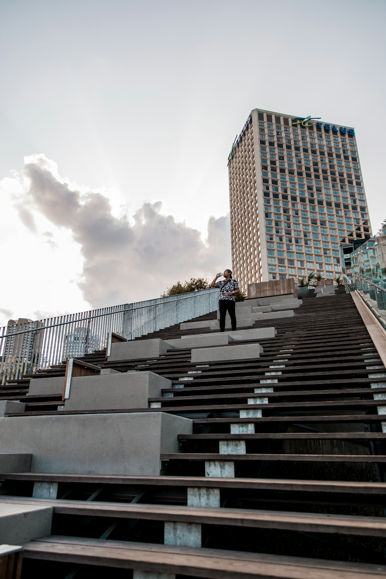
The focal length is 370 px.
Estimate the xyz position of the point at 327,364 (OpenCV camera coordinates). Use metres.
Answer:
(1.87, 1.05, 5.21)

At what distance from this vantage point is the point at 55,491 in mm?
3020

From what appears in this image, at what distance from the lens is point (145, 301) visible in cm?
1390

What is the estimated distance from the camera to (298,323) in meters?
9.64

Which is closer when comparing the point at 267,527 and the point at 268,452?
the point at 267,527

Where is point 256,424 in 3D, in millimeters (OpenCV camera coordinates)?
(627, 1332, 3699)

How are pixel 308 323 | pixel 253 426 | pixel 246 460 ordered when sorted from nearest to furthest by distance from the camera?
pixel 246 460 → pixel 253 426 → pixel 308 323

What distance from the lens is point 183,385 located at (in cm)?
537

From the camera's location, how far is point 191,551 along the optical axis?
2.09 m

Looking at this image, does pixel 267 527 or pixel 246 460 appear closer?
pixel 267 527

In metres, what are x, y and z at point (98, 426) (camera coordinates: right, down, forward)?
(-0.89, 1.28, 3.50)

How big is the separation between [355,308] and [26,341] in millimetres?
8829

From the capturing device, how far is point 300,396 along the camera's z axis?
4305mm

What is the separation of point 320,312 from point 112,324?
20.5 ft

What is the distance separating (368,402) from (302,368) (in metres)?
1.57

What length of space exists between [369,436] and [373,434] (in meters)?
0.04

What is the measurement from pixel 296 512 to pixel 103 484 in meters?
1.49

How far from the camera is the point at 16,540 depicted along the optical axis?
222 cm

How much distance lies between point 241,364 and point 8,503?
3875 millimetres

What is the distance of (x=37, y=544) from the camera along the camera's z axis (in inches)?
87.4

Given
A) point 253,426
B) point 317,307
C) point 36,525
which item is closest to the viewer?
point 36,525

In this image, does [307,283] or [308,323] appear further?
[307,283]

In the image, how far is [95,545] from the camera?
2201 millimetres
